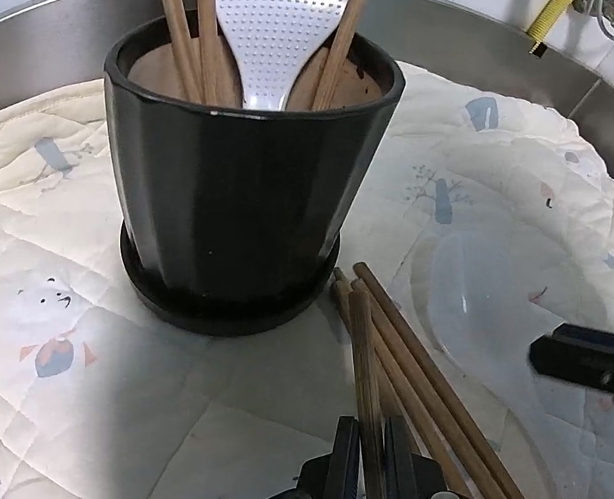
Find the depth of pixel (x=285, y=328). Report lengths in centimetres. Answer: about 17.4 centimetres
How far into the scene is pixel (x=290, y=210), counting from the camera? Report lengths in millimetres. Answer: about 118 millimetres
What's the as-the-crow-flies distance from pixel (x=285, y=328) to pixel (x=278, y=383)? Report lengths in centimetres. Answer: about 2.7 centimetres
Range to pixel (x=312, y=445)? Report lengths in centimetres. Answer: about 14.2 centimetres
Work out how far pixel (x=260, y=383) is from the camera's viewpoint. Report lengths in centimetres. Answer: about 15.5 centimetres
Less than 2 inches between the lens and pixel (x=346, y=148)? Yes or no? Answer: no
